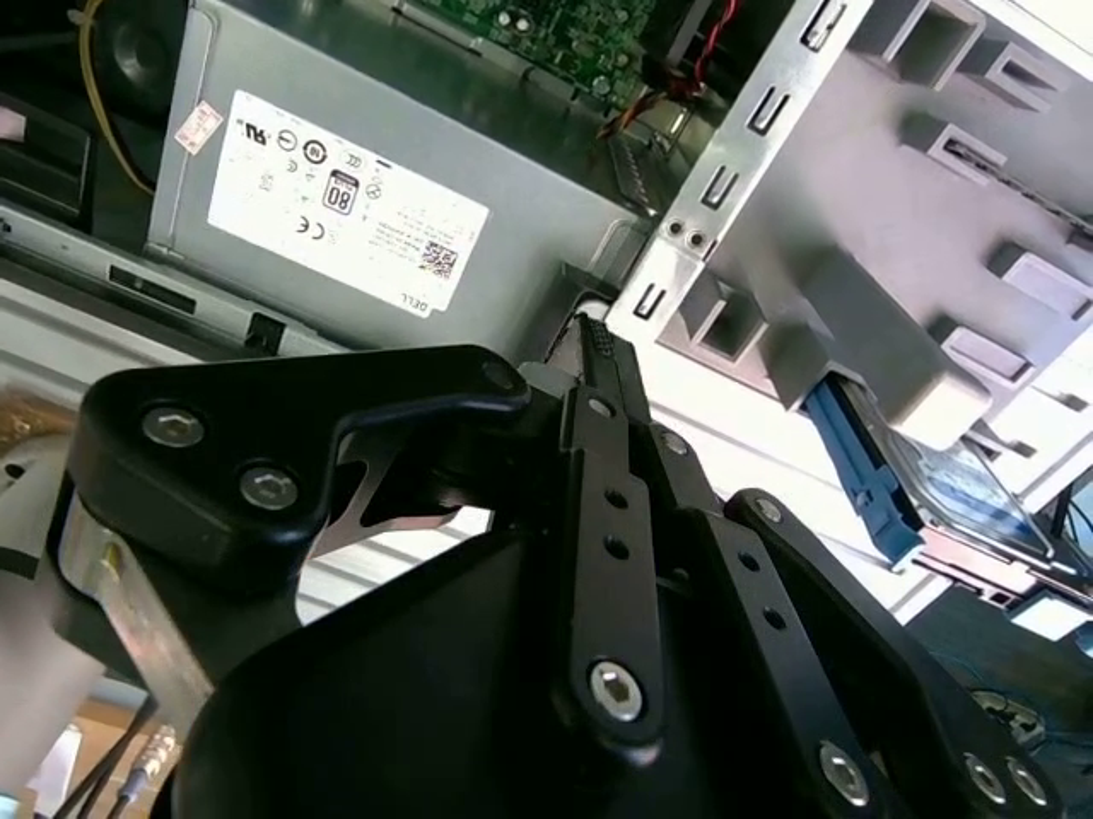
The real-world length of the white sticker at pixel column 301, row 191 comes to approximately 3.0 in.
The distance between the lens and the white sticker at pixel column 301, row 191 is 7.9 in.
